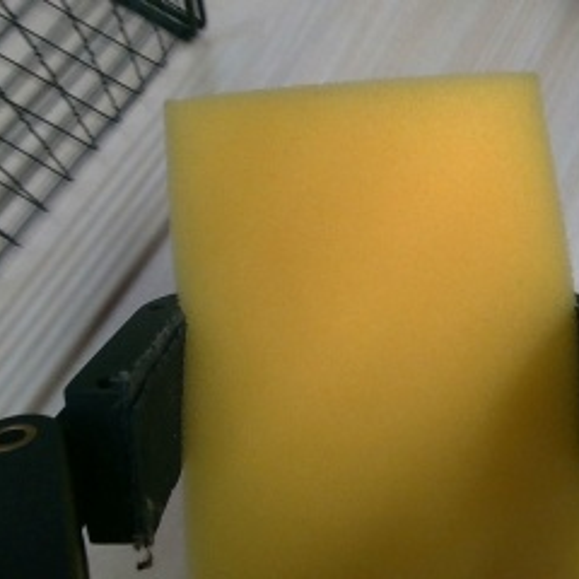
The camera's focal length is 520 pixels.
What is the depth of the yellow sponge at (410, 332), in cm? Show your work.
True span ≈ 6.2 cm
Edges: (188, 344), (573, 324)
Span in the image = √((573 − 188)² + (344 − 324)²) = 386 px
Distance from the camera = focal length × true span ÷ span in the image = 520 × 6.2 ÷ 386 = 8.4 cm
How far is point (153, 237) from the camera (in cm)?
17.1
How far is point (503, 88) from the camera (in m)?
0.082
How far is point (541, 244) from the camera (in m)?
0.082
